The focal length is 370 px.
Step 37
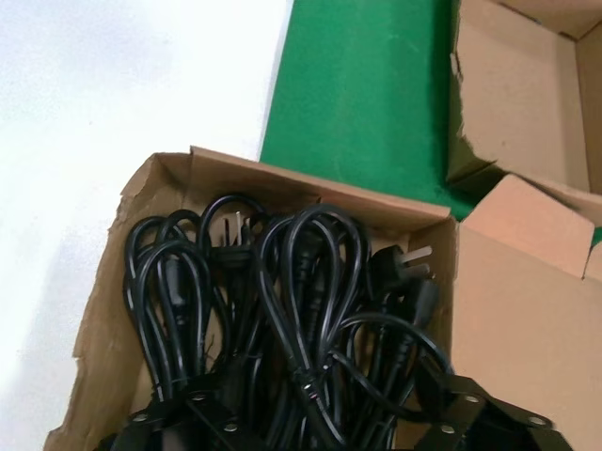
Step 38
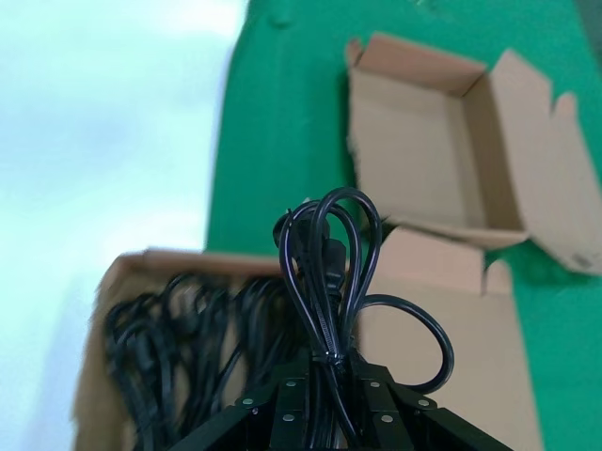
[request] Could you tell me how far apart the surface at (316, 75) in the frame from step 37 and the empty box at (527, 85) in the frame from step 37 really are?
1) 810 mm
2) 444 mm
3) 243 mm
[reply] 3
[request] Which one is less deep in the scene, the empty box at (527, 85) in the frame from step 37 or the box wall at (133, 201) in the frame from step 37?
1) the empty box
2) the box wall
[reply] 2
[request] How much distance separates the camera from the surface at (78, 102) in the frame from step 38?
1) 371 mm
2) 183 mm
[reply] 1
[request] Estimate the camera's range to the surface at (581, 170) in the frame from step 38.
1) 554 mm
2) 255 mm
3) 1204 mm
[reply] 1
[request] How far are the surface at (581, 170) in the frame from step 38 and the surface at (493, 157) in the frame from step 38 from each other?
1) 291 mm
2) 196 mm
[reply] 2
